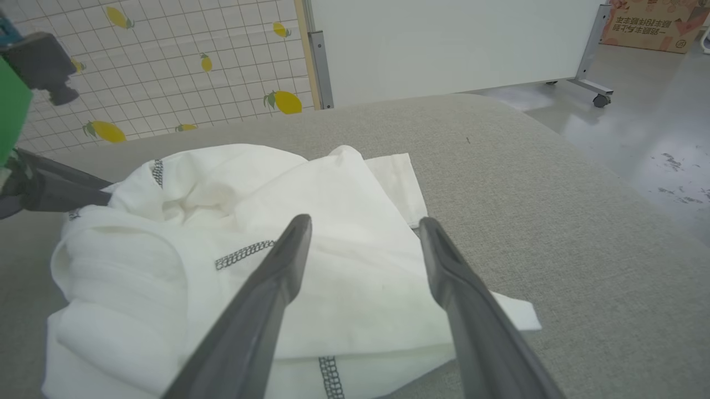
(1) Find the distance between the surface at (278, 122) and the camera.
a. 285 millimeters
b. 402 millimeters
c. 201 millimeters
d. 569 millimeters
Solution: b
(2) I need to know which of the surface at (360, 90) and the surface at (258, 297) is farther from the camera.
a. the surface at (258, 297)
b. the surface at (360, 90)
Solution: b
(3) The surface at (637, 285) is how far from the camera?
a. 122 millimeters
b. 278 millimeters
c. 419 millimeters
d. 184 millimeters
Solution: d
